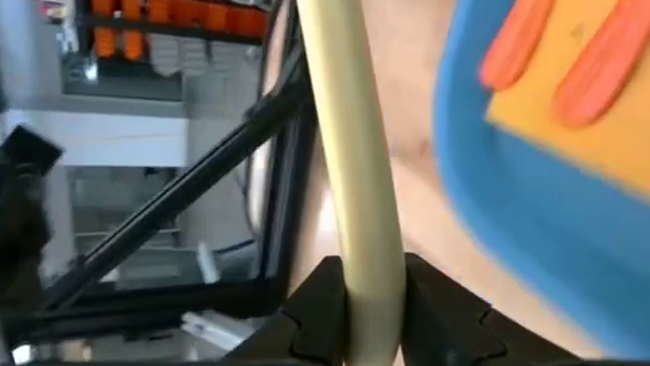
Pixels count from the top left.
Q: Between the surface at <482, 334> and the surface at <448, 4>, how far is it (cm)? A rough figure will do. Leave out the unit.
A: 20
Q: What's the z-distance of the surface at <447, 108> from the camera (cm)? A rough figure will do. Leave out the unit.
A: 19
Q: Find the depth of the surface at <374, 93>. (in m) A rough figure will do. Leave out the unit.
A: 0.09
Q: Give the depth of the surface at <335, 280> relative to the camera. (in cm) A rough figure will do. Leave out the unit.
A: 9
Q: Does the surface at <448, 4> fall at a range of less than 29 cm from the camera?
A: yes
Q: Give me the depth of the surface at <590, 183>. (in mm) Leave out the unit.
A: 155
